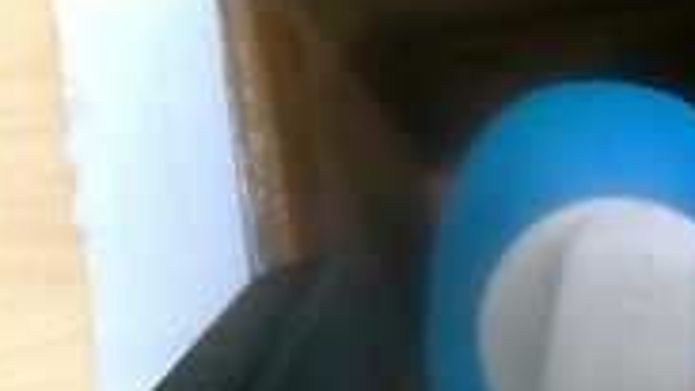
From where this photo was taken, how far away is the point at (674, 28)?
Around 25.9 centimetres.
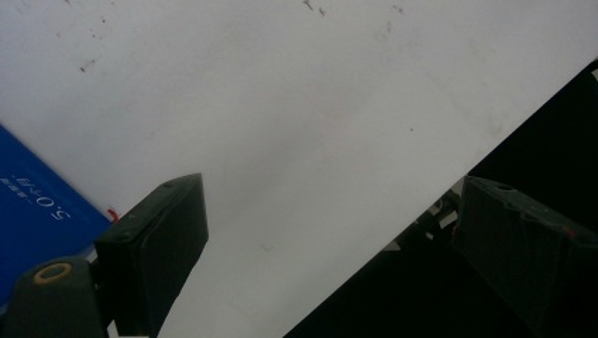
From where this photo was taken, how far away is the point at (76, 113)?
Around 18.8 centimetres.
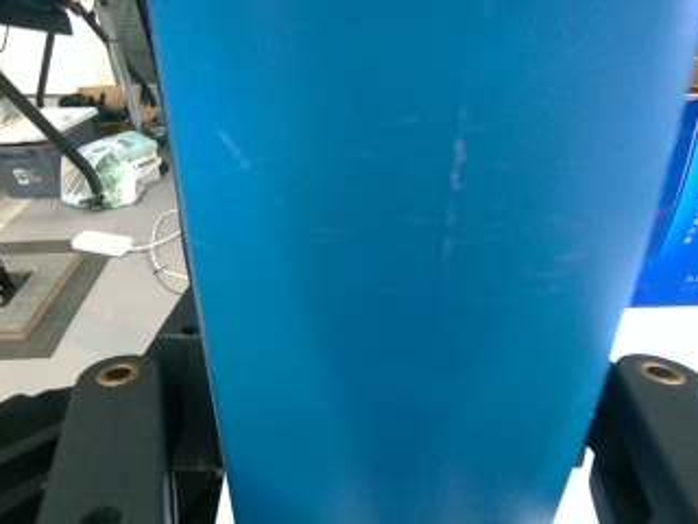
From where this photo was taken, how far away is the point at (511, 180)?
Around 4.5 centimetres.
